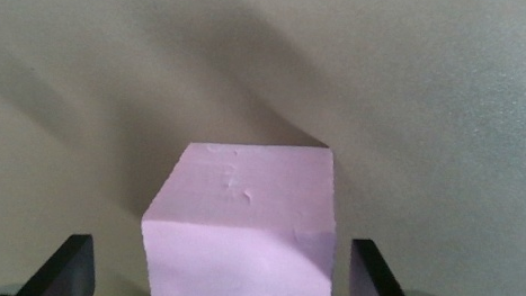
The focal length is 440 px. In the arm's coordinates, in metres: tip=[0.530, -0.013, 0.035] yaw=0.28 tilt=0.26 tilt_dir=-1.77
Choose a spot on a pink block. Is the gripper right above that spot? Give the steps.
Pink block: at (241, 253)
Where the gripper would land: (222, 260)
Offset right in the image ~ 0.010 m
Offset up in the image ~ 0.018 m
Image right, in the arm's axes = (cos(yaw), sin(yaw)) = (cos(0.28), sin(0.28)) = (0.961, 0.276)
Image up, in the arm's axes = (-sin(yaw), cos(yaw)) = (-0.276, 0.961)
Move = offset right * image right + offset up * image up = 0.010 * (0.961, 0.276) + 0.018 * (-0.276, 0.961) = (0.005, 0.020) m
Target = tip + move = (0.530, -0.013) + (0.005, 0.020) = (0.535, 0.007) m
Distance to move = sqrt(0.005**2 + 0.020**2) = 0.021 m
Lined up (within 0.02 m)? 0.021 >= 0.02, so no
